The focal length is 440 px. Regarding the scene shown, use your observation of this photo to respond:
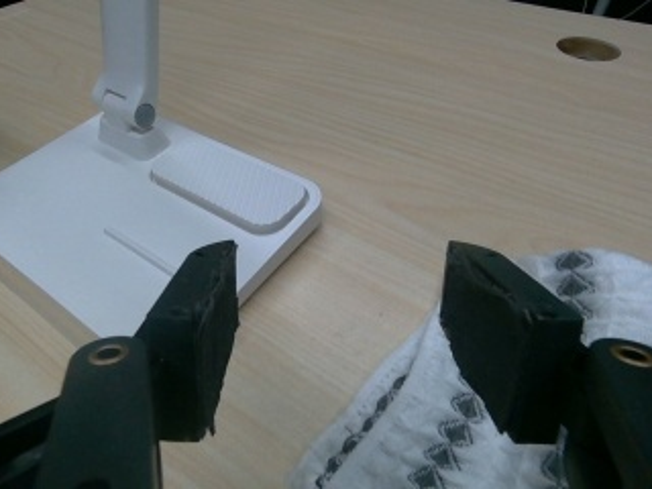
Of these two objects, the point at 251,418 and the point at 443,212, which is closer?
the point at 251,418

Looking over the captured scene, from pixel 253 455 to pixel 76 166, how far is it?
187 millimetres

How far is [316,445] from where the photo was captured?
15.7 cm

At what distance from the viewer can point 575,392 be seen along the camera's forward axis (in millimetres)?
70

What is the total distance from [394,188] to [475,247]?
165 mm

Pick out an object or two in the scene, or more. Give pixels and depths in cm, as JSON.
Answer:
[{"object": "cloth", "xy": [622, 296], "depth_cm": 14.5}]

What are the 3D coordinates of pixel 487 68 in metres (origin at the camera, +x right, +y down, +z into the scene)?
(0.130, -0.142, 0.362)

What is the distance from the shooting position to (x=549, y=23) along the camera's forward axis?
427 millimetres

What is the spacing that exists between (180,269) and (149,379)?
0.028 meters

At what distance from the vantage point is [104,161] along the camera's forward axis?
0.244 m

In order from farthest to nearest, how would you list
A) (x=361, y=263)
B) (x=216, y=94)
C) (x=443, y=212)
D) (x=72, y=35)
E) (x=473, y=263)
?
(x=72, y=35) > (x=216, y=94) > (x=443, y=212) > (x=361, y=263) > (x=473, y=263)

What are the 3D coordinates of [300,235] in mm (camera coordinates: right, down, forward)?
(-12, -4, 214)

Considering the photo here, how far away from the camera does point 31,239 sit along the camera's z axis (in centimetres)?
20.5

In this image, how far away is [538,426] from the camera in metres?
0.074

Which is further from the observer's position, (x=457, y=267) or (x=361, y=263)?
(x=361, y=263)

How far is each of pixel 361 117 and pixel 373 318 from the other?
165 mm

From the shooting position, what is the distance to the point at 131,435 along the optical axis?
50 mm

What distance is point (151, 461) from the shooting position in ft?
0.152
